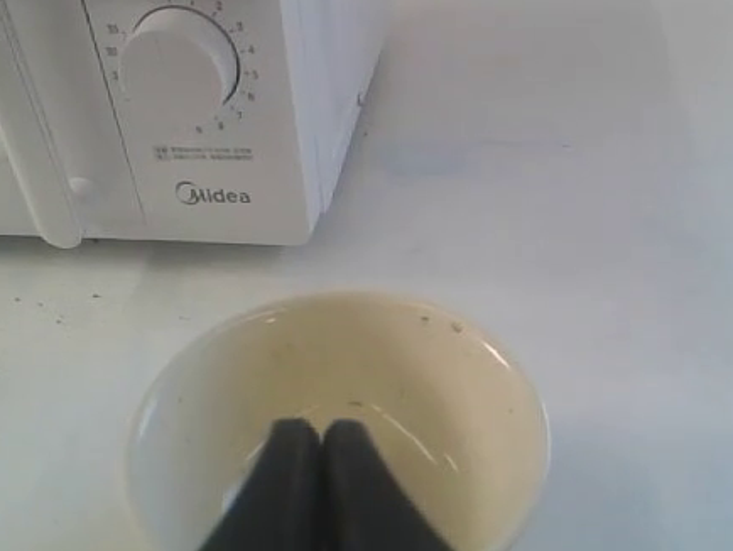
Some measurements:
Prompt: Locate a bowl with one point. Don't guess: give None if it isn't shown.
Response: [441, 381]

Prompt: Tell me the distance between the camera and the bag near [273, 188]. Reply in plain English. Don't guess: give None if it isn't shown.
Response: None

